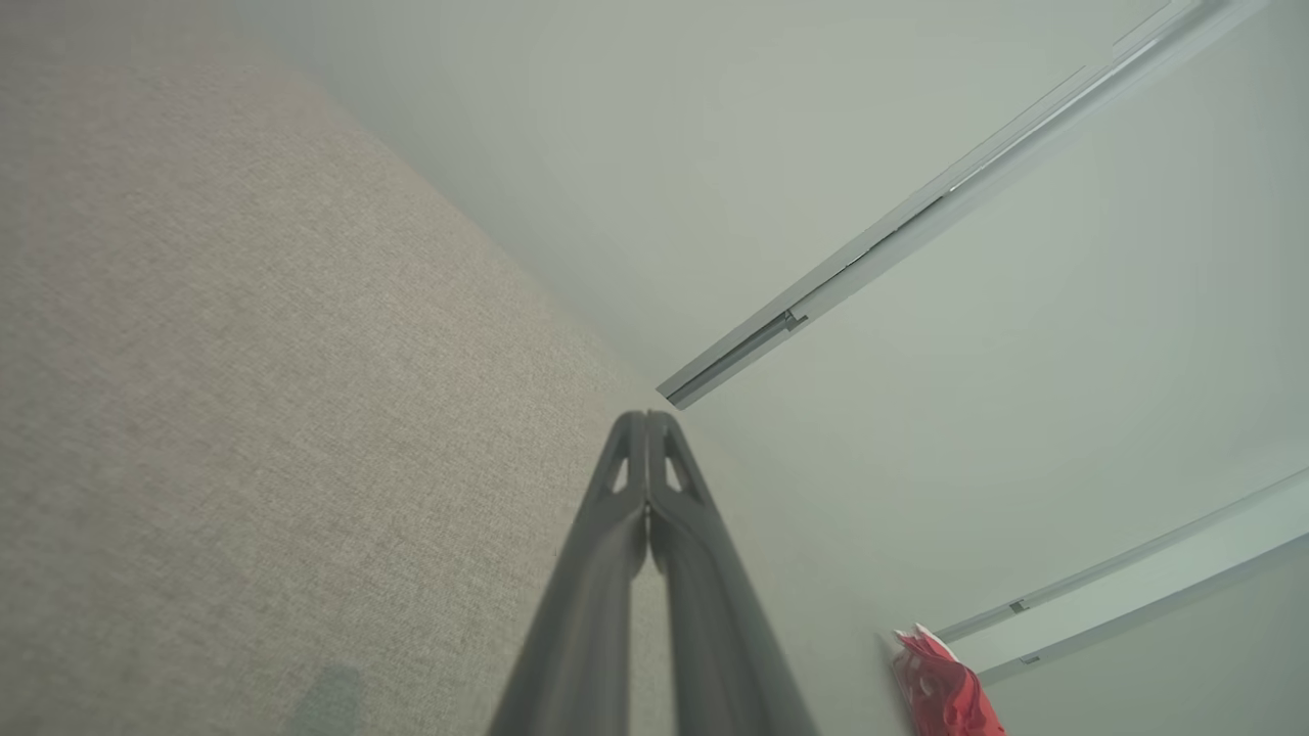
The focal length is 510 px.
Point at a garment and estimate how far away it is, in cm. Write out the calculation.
Location: (935, 684)
Opposite edges: (905, 699), (976, 674)
Size in the image = √((976 − 905)² + (699 − 674)²) = 75 px
Actual size ≈ 7.4 cm
Distance = focal length × actual size ÷ size in the image = 510 × 7.4 ÷ 75 = 50.3 cm
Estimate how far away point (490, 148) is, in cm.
58.8
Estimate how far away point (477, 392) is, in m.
0.263
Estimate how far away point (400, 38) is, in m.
0.518
